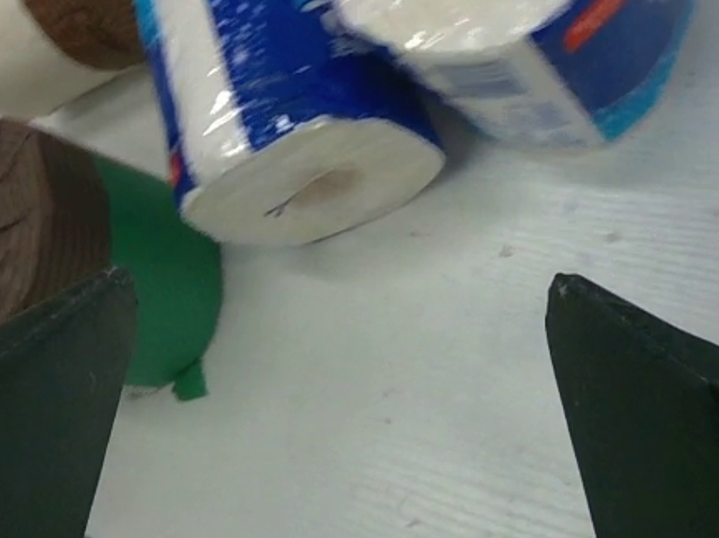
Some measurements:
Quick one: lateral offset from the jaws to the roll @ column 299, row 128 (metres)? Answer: left by 0.016 m
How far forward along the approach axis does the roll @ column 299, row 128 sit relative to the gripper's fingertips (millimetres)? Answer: 95 mm
